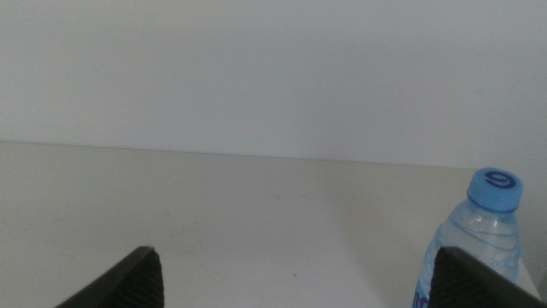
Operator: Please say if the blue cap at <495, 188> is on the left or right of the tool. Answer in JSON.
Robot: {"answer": "right"}
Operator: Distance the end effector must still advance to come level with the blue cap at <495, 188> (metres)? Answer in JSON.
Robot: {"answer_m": 0.160}
